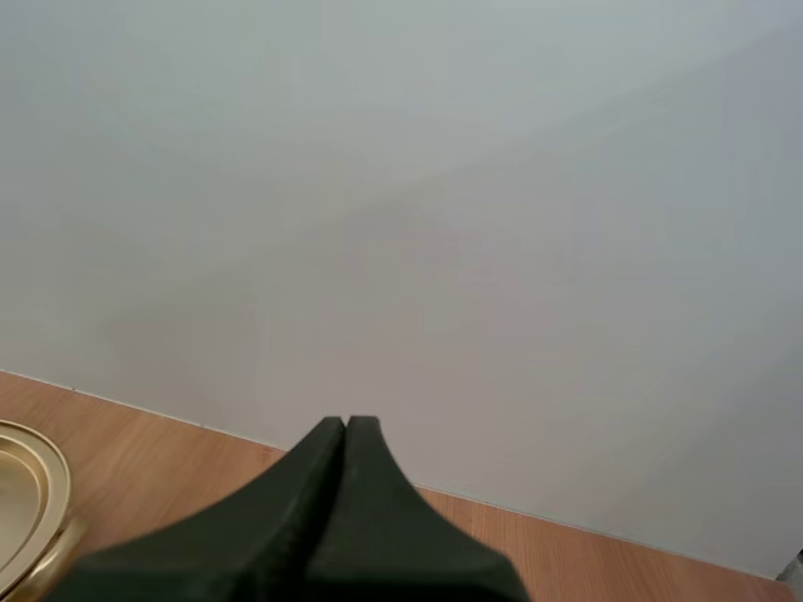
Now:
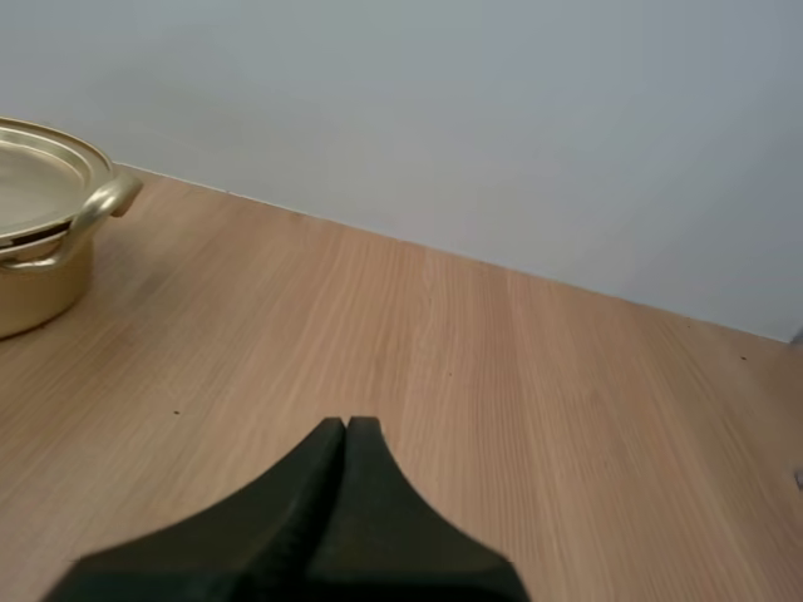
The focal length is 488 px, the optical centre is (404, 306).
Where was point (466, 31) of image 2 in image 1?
[418, 311]
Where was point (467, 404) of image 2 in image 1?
out of view
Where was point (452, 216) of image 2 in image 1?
[415, 455]
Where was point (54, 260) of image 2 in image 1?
out of view
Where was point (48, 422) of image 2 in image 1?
out of view
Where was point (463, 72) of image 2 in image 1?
[418, 341]
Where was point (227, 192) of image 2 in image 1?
[201, 425]
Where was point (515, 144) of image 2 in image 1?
[472, 399]
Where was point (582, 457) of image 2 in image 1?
out of view
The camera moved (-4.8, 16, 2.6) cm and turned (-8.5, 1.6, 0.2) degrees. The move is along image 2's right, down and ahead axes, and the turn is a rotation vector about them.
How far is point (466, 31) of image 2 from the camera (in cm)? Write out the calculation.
In image 1: (418, 311)
Lens distortion: small
Without the rotation = (418, 311) rotated by (8.5, -1.6, -0.2) degrees = (404, 238)
Disparity in y = 238 - 31 = 207 px
Pixels from centre = 238 - 306 = -68 px
Depth = (focal length · move down - pixels from centre · move ahead) / disparity = (488 · 16 - (-68) · 2.6) / 207 = (7808 - (-176.8)) / 207 = 7984.8 / 207 = 38.6 cm
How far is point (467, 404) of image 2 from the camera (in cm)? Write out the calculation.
In image 1: out of view, so can't triangulate
Depth ≈ 31.7 cm
